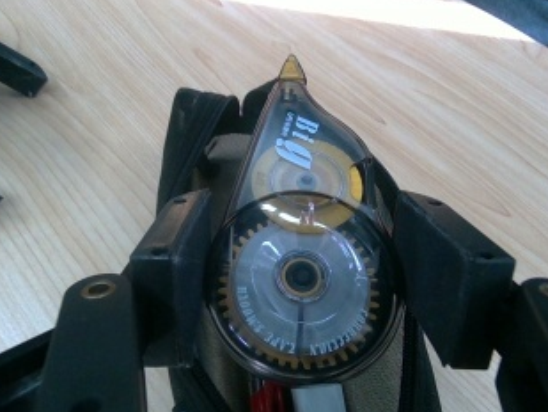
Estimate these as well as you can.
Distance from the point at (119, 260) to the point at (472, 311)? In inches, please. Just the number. 6.8
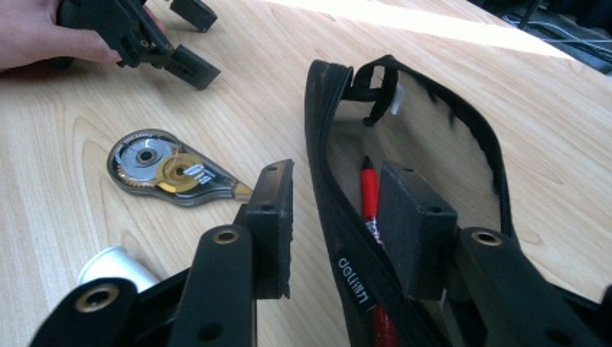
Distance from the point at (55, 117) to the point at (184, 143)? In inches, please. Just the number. 4.5
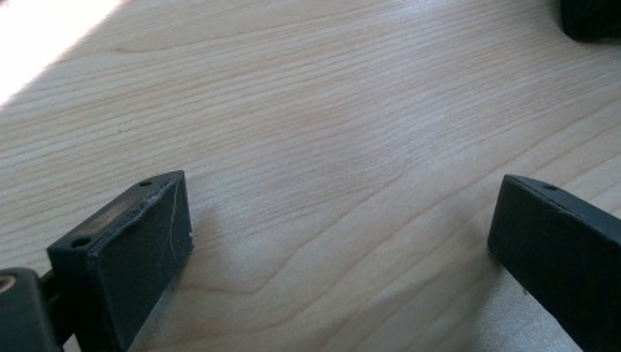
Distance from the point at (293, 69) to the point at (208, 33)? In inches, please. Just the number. 1.6
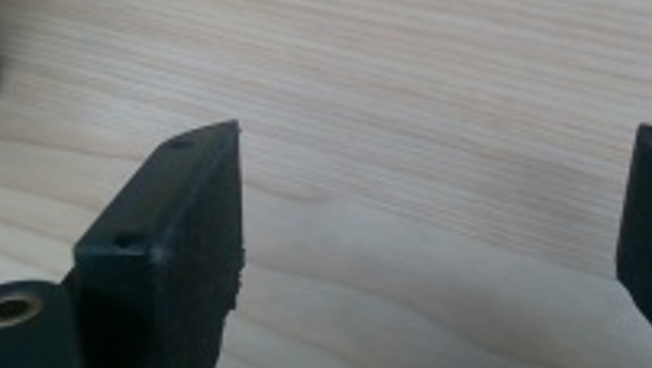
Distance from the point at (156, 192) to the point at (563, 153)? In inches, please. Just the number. 3.6
